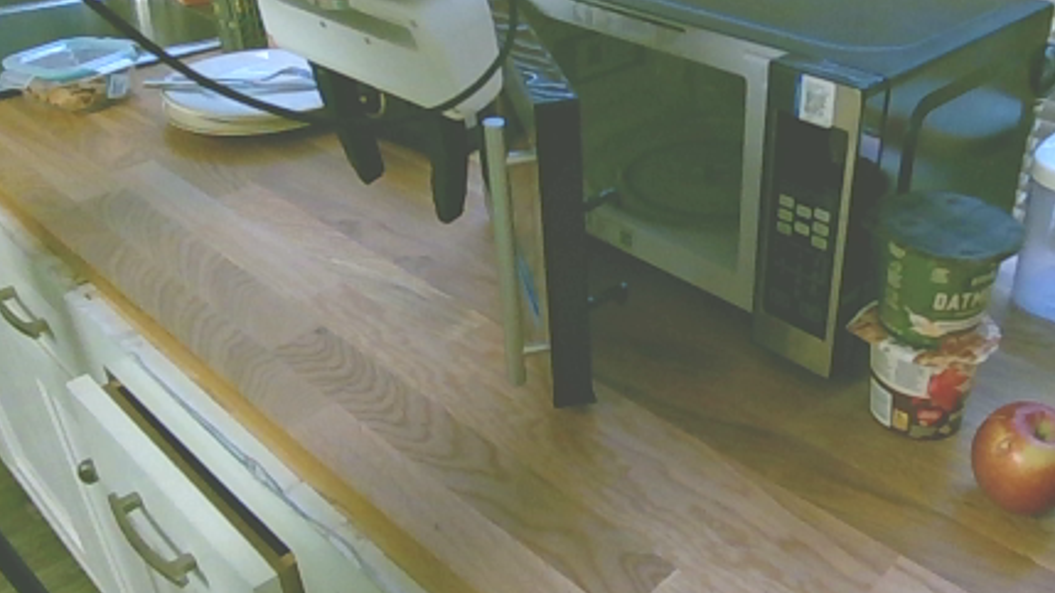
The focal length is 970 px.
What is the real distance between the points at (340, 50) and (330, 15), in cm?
2.2
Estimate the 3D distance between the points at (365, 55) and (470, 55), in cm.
8.7
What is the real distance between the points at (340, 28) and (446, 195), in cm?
12.2
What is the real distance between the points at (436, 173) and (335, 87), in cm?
9.8
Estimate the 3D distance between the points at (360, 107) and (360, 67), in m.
0.07
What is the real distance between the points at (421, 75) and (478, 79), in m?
0.04
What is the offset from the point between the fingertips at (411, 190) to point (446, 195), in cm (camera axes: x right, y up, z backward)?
3.4, -0.6, 4.4
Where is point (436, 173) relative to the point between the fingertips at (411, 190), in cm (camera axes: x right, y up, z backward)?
3.0, 0.7, 5.5
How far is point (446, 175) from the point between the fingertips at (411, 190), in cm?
6.5
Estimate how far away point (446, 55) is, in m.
0.54
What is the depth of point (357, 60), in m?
0.60
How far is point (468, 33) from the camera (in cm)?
54.3
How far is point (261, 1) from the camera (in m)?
0.64
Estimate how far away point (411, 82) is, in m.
0.57
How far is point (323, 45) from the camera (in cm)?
61.8
